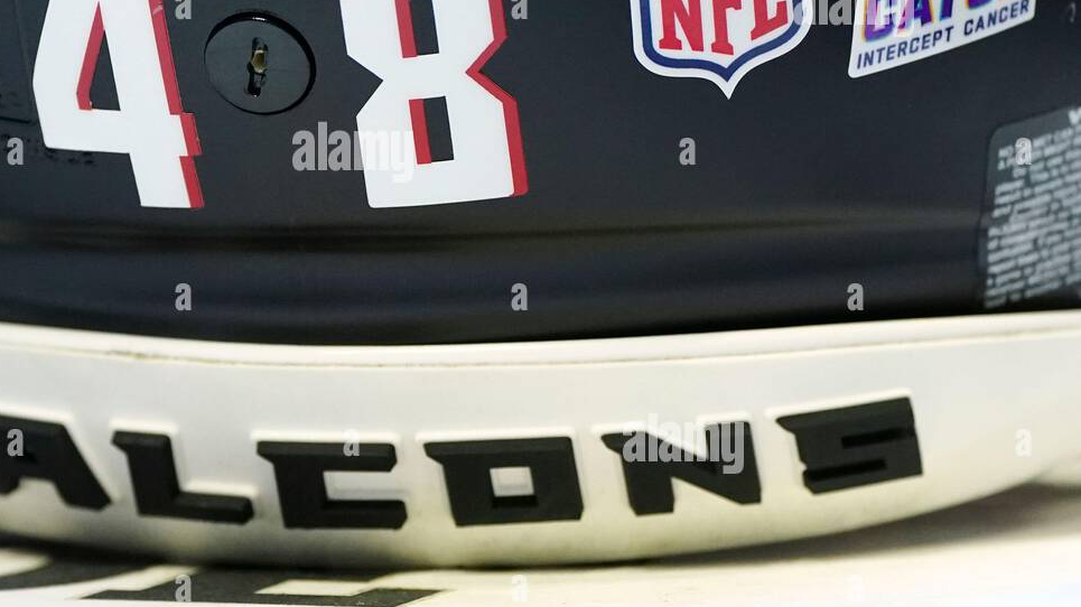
Find the depth of the number 8 decal at (431, 72). I need it in cm. Number only.
33.0

What's the spatial distance between the number 48 decal at (371, 33) and the number 8 decal at (431, 72) in cm? Number only.
0.9

Given 71cm, is the number 48 decal at (371, 33) nearer the camera than that?
yes

Find the distance between pixel (380, 209) and the camera. I need it in cm. Number only.
34.0

What is the direct line distance between pixel (1032, 240) and pixel (938, 170) in cm? Number only.
2.0

Please report the distance between the lens and pixel (184, 226). I need it in cm. Number only.
34.6

